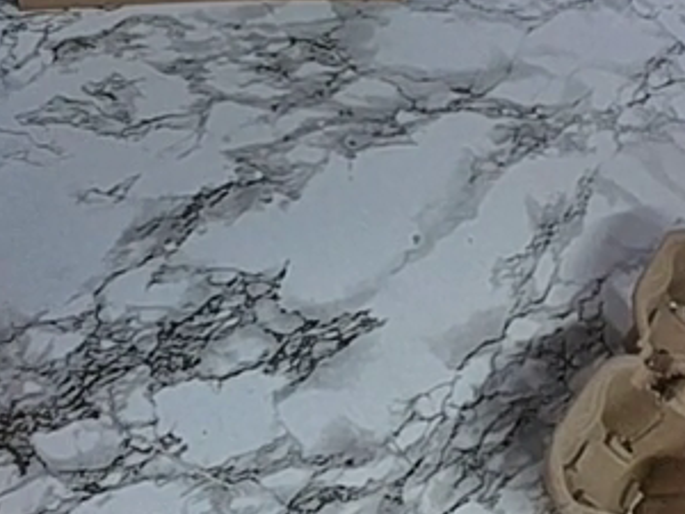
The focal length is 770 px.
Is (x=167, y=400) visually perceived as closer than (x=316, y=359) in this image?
Yes

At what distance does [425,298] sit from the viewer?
413mm

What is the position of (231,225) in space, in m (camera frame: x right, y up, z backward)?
(-0.057, 0.016, -0.399)

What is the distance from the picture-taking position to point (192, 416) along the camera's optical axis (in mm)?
348

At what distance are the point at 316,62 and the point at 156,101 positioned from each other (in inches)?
4.16

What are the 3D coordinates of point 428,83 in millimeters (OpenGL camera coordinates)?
(54, 112, -486)

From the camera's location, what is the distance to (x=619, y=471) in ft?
1.284

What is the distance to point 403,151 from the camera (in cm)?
45.5

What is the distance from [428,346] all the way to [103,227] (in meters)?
0.176

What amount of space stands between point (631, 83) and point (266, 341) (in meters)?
0.360

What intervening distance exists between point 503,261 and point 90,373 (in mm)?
236

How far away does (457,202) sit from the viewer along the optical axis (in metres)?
0.449

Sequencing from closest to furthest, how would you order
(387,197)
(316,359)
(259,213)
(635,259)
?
(316,359), (259,213), (387,197), (635,259)

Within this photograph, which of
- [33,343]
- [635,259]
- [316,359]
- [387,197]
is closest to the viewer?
[33,343]

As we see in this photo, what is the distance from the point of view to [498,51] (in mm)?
521

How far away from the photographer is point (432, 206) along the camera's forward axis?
443mm

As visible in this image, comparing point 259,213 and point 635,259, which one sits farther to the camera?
point 635,259

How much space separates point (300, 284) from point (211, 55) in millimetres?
150

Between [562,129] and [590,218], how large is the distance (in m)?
0.071

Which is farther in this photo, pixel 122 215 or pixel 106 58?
pixel 106 58

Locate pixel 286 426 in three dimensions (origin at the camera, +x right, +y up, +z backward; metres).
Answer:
(-0.028, -0.079, -0.360)

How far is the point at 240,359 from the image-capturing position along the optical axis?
0.368 metres

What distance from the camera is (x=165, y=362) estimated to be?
1.168 feet
